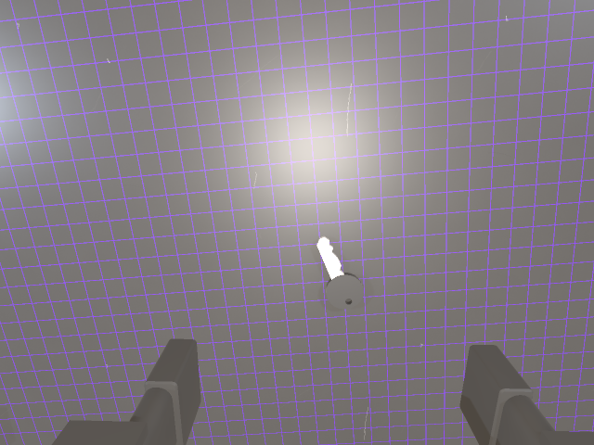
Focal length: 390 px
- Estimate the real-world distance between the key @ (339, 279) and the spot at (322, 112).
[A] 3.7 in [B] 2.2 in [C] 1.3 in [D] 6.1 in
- [A]
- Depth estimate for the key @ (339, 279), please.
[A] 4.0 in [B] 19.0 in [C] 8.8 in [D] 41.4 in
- [C]
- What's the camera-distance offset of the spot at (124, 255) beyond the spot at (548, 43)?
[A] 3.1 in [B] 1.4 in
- [B]
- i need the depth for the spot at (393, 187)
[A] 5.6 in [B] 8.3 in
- [B]
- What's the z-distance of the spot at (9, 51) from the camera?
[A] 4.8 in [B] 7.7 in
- [B]
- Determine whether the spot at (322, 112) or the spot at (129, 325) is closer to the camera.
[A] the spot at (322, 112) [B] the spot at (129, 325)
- [A]
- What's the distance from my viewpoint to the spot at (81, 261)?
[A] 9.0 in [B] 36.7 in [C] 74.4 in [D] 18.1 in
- [A]
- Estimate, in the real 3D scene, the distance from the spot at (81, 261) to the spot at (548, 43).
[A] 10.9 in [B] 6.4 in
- [A]
